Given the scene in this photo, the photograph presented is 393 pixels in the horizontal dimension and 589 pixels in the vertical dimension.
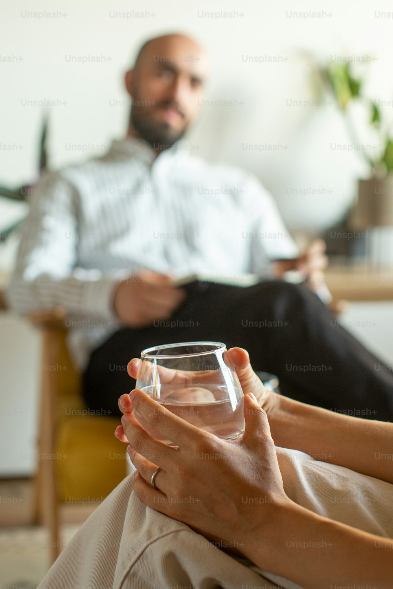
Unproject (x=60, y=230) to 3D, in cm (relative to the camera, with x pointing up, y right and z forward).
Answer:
(22, -47, 194)

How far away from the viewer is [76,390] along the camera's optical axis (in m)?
1.92

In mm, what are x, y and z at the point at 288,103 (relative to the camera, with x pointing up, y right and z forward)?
(916, 442, 2695)

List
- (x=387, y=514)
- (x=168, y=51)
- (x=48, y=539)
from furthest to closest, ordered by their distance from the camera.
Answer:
(x=168, y=51) → (x=48, y=539) → (x=387, y=514)

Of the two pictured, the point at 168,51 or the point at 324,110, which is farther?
the point at 324,110

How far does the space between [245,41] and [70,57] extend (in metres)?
0.81

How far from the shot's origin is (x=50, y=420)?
5.21 feet

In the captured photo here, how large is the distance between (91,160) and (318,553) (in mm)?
1854

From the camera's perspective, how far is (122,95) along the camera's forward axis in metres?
2.51

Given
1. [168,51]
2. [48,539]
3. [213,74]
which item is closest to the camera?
[48,539]

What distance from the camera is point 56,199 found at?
197cm

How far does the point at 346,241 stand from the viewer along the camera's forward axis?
2.73 m

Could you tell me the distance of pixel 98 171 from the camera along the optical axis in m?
2.10

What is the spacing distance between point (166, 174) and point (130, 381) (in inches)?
40.0

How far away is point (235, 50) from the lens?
261 cm

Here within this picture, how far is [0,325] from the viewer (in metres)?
2.40

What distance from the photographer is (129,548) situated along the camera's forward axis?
1.84ft

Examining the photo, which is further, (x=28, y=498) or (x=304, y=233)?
(x=304, y=233)

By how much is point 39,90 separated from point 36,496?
1.67 metres

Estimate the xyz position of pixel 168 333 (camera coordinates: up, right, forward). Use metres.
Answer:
(-0.11, -0.07, 1.50)

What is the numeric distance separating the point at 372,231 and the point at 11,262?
1.74 metres

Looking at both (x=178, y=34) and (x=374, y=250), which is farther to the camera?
(x=374, y=250)

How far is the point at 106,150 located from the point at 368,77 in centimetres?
137
